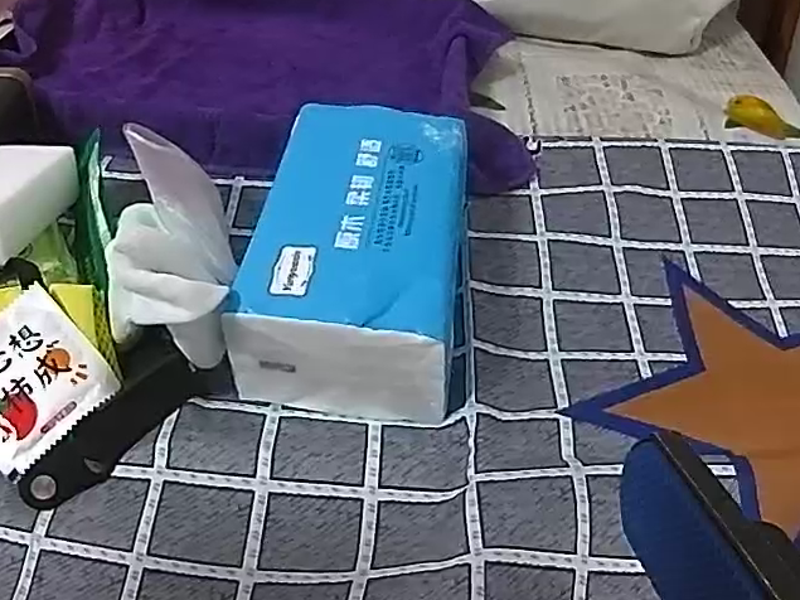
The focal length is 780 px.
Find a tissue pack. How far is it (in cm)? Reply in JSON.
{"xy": [355, 262], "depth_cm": 30.9}
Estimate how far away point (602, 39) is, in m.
0.57
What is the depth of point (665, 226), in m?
0.40
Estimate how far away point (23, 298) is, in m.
0.32
